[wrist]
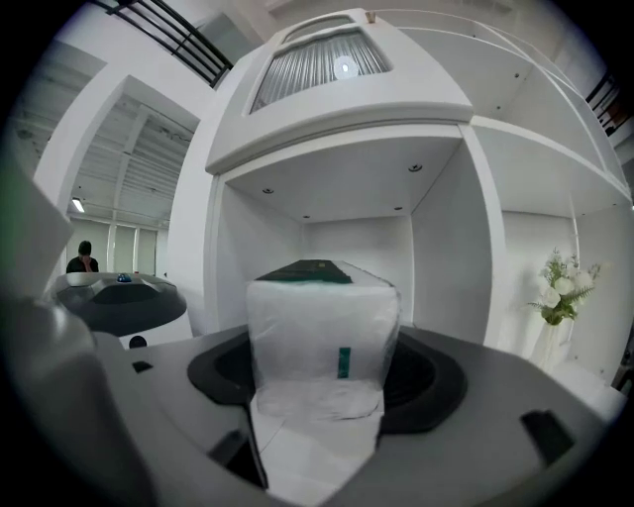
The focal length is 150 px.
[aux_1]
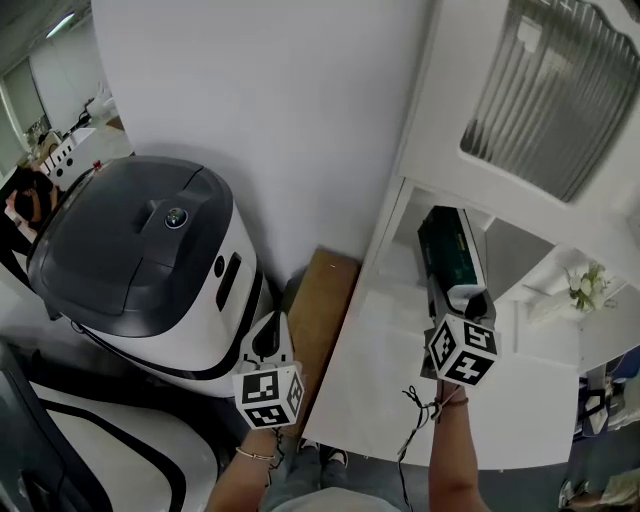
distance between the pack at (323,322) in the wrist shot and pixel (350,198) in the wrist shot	0.202 m.
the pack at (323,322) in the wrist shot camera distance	0.057 m.
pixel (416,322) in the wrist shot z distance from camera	0.246 m.
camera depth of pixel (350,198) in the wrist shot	0.219 m.
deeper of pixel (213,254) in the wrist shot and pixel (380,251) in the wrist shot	Pixel (380,251) in the wrist shot.
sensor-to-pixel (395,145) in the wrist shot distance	0.104 m.
